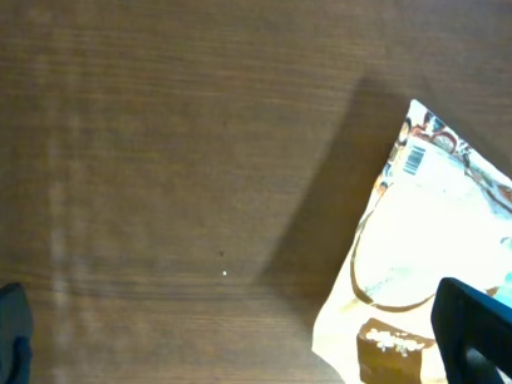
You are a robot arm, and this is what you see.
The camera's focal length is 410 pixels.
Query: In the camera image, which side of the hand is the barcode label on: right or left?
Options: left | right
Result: right
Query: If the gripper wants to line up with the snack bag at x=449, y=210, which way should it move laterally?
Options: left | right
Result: right
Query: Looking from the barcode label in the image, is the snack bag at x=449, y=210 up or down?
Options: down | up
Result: down
